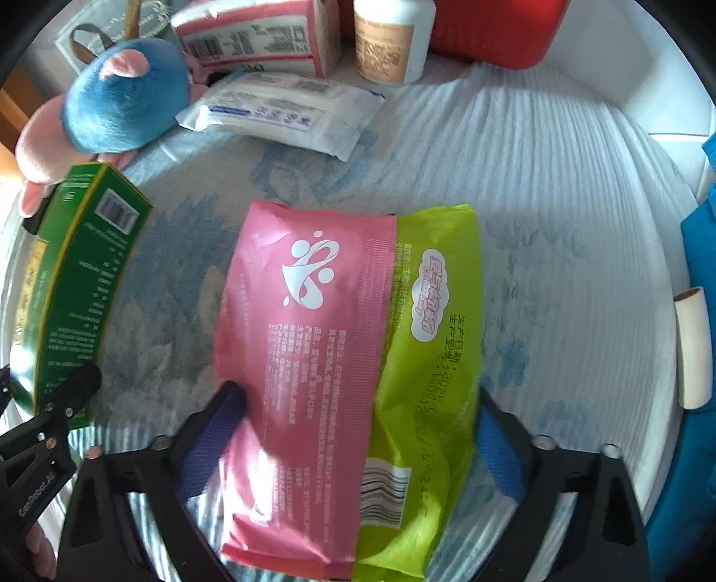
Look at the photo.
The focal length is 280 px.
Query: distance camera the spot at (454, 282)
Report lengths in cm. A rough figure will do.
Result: 10
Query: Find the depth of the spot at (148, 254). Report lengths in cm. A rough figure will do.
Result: 13
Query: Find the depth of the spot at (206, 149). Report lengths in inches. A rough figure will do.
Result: 6
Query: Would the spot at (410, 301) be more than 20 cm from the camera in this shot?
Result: Nope
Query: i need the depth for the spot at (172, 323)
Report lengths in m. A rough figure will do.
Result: 0.12
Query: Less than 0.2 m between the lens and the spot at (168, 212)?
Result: Yep
